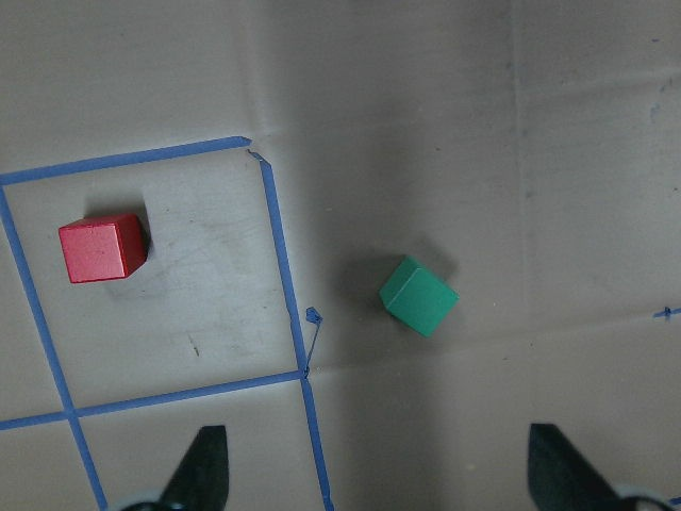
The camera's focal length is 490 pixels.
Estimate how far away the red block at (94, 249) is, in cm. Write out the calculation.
Real size ≈ 6.5 cm
Edge pixels: (64, 256), (142, 240)
Size in the image = √((142 - 64)² + (256 - 240)²) = 80 px
Depth = focal length · real size / size in the image = 490 · 6.5 / 80 = 39.8 cm
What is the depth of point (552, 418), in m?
0.544
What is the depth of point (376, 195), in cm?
46.5
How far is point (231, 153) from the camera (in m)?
0.445
